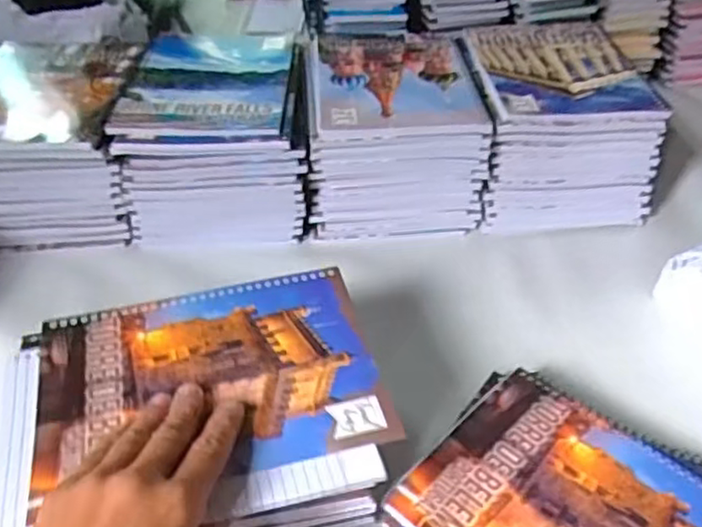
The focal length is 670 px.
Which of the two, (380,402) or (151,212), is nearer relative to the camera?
(380,402)

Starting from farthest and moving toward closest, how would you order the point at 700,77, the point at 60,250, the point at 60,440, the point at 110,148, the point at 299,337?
1. the point at 700,77
2. the point at 60,250
3. the point at 110,148
4. the point at 299,337
5. the point at 60,440

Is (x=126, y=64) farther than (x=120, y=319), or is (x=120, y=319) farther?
(x=126, y=64)

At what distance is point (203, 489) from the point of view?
32.3 cm

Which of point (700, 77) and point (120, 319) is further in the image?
point (700, 77)

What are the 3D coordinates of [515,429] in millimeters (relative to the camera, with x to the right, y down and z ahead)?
(107, 108, 439)

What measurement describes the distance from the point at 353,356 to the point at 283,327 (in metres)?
0.051

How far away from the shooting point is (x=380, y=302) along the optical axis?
0.564 meters

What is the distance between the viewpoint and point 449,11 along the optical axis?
0.724 metres

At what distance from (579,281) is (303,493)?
349mm

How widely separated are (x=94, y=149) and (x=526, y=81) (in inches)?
15.36

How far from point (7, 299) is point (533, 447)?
44.4 centimetres

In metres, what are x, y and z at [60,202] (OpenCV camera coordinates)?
(-0.261, -0.055, 0.606)

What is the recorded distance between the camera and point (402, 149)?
1.897ft

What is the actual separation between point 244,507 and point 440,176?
35.6 centimetres

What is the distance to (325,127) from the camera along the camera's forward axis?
1.868 feet

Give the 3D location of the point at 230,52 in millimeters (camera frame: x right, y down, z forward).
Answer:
(-121, -213, 681)

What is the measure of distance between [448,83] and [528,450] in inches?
13.83

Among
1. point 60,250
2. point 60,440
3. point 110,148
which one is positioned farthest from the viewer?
point 60,250

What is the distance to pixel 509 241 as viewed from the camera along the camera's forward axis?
25.10 inches

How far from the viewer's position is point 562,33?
71.0 centimetres

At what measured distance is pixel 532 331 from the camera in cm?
54.9

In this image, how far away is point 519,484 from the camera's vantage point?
409 mm
